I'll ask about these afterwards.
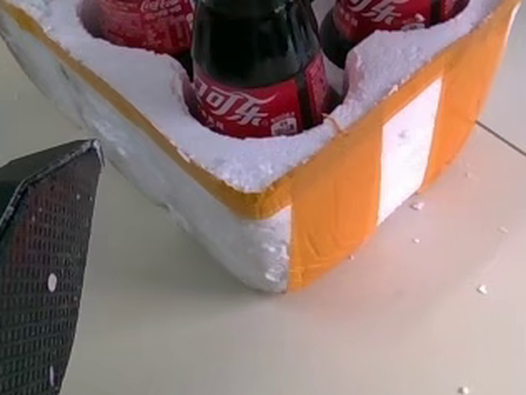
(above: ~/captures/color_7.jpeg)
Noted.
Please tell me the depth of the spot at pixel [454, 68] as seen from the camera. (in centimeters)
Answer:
About 26.7 centimeters.
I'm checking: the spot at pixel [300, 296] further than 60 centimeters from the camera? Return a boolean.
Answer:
False
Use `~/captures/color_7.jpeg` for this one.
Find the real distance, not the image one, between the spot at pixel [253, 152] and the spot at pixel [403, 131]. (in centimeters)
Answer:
About 7.1 centimeters.
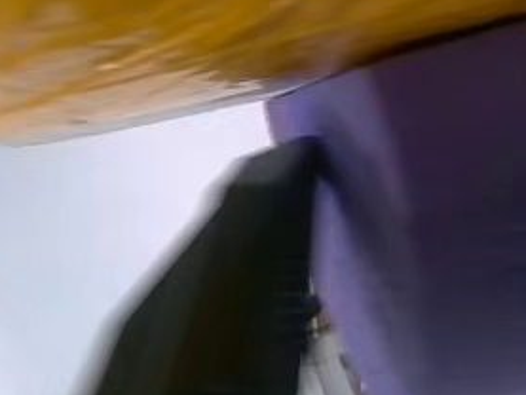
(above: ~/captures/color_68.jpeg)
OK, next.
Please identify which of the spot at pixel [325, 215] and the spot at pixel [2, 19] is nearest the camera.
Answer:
The spot at pixel [2, 19].
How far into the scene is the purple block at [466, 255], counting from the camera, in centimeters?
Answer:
About 7.6 centimeters.
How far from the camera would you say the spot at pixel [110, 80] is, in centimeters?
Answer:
About 7.8 centimeters.
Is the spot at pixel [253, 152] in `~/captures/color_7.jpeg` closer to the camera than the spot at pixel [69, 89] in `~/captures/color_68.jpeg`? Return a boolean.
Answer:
False
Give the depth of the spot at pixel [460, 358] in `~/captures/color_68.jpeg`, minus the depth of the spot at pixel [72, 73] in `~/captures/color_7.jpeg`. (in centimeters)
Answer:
-20.4 centimeters.
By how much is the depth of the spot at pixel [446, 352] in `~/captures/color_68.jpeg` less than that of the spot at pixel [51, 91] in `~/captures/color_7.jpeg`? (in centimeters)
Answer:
26.7 centimeters.
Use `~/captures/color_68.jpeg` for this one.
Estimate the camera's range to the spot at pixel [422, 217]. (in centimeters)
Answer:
About 7.5 centimeters.
